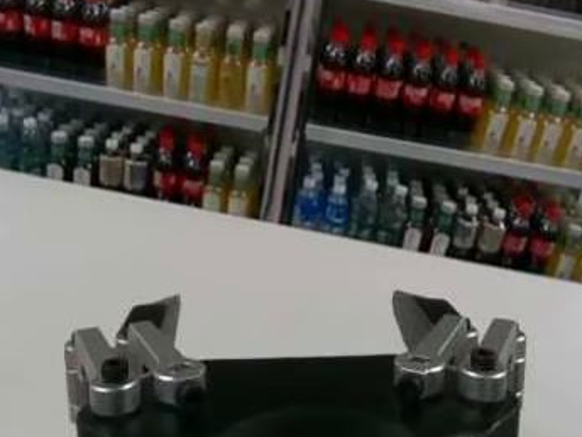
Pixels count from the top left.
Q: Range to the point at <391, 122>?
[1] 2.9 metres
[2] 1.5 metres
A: [2]
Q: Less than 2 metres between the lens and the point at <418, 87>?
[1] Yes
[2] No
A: [1]
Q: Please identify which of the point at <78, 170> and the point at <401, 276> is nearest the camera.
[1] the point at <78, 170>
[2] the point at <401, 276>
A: [2]
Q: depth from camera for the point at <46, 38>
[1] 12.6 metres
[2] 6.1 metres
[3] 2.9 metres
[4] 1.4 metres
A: [4]
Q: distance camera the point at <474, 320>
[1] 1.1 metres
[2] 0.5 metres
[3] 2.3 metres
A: [2]
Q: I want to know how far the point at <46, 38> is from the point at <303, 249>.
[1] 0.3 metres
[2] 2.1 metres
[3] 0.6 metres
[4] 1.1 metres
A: [4]
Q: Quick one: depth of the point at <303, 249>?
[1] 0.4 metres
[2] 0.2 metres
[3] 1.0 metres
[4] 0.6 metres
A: [4]
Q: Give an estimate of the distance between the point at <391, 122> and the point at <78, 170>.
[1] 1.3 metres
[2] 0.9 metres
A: [2]
